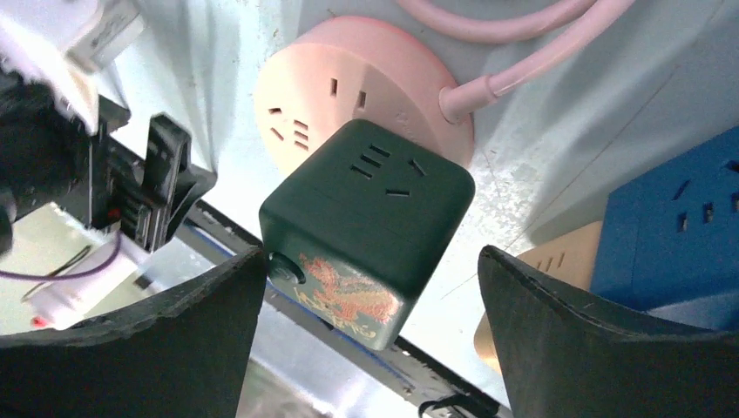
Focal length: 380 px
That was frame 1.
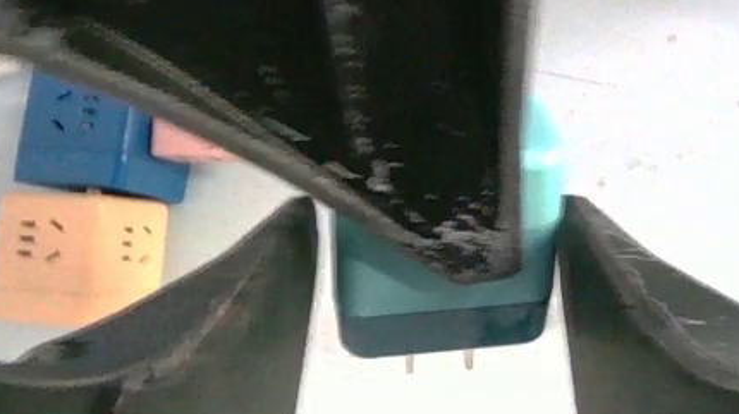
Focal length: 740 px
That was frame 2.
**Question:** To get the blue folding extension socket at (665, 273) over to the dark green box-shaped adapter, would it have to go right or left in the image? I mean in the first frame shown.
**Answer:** Left.

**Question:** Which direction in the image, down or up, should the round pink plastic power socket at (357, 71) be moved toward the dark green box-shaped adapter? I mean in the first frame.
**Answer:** Down.

